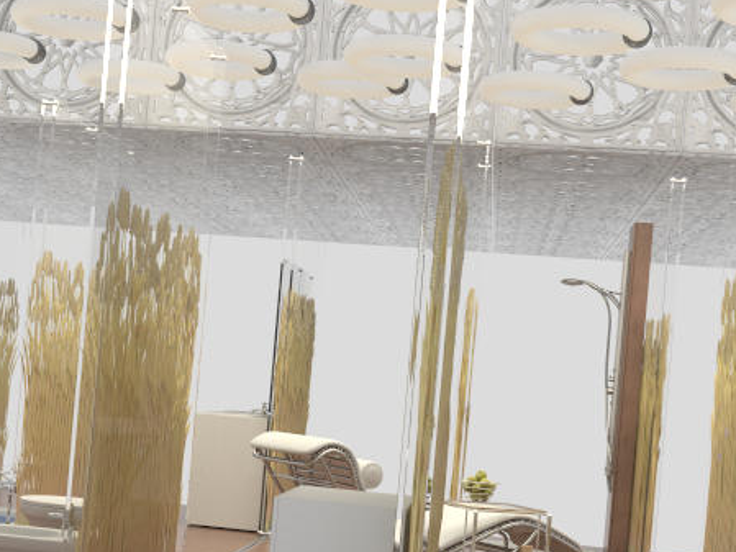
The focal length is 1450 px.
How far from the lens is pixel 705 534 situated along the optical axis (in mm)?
6952

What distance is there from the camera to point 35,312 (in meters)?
8.36

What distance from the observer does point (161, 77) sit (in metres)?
5.76

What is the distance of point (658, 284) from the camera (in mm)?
10028

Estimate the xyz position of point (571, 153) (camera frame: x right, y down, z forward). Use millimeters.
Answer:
(1373, -831, 10258)

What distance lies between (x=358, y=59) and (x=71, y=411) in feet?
9.35

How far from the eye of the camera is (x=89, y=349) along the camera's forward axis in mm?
5220

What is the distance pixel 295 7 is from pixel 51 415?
9.56 ft

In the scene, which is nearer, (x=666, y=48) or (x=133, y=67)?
(x=133, y=67)

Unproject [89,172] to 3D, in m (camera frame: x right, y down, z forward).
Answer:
(-1.78, -0.66, 9.23)

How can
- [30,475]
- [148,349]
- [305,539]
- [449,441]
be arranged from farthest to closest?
[30,475], [148,349], [449,441], [305,539]

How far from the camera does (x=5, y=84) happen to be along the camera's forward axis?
1052 centimetres

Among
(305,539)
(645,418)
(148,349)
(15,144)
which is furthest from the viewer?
(15,144)

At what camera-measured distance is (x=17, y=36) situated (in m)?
9.11

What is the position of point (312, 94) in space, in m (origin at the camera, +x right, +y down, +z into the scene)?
(-0.40, -1.27, 10.32)

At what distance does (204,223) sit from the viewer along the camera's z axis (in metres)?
6.79

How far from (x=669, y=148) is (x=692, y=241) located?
4.94m

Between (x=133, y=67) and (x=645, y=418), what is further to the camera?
(x=645, y=418)

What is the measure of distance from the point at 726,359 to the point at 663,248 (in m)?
3.17

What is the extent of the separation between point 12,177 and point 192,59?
5.55 metres

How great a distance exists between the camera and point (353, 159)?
11176 millimetres

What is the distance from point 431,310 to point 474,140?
130 cm
